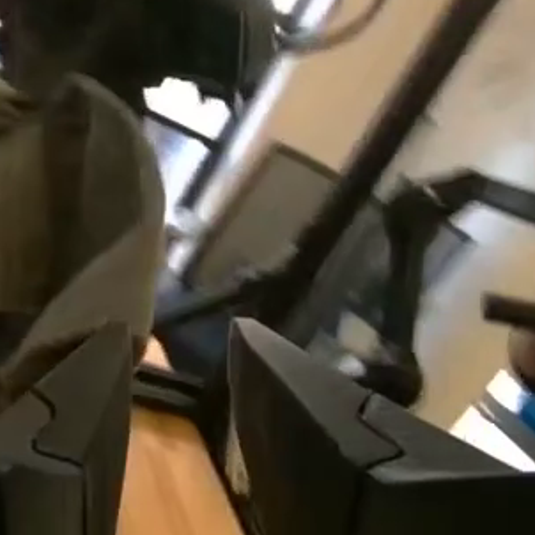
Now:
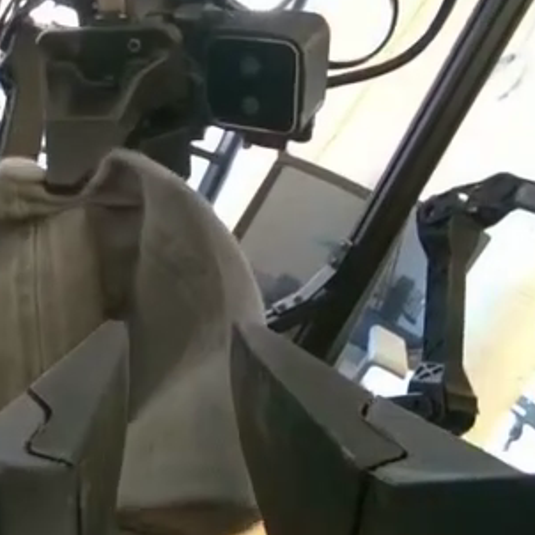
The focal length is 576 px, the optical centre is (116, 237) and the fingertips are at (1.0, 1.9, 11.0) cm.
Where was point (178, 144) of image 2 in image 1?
[138, 88]
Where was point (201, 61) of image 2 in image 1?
[163, 18]
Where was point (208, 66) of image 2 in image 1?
[168, 23]
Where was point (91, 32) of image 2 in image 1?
out of view
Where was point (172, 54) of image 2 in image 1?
[135, 8]
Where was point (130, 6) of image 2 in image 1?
out of view
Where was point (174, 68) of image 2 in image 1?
[136, 21]
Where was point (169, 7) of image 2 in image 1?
out of view
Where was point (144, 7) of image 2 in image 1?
out of view
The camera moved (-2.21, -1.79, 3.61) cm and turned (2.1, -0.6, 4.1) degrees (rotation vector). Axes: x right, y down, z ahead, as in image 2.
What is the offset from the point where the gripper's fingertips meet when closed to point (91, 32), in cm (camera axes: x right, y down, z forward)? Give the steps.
Same point in image 1: out of view, so can't triangulate
Depth by eye ~ 22.0 cm
Right of the camera = (x - centre x) * depth / focal length = (91 - 116) * 22.0 / 576 = -1.0 cm
Down from the camera = (y - centre y) * depth / focal length = (32 - 237) * 22.0 / 576 = -7.8 cm
From the fingertips = (right, down, depth) - fingertips = (-1.0, -7.8, 22.0) - (1.0, 1.9, 11.0) = (-2.0, -9.7, 11.0) cm
If I closed now, would that point be between the fingertips? no
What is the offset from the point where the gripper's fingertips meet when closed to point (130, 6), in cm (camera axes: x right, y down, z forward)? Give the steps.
Same point in image 1: out of view, so can't triangulate
Depth by eye ~ 23.4 cm
Right of the camera = (x - centre x) * depth / focal length = (130 - 116) * 23.4 / 576 = 0.6 cm
Down from the camera = (y - centre y) * depth / focal length = (6 - 237) * 23.4 / 576 = -9.4 cm
From the fingertips = (right, down, depth) - fingertips = (0.6, -9.4, 23.4) - (1.0, 1.9, 11.0) = (-0.4, -11.3, 12.4) cm
If I closed now, would that point be between the fingertips? no
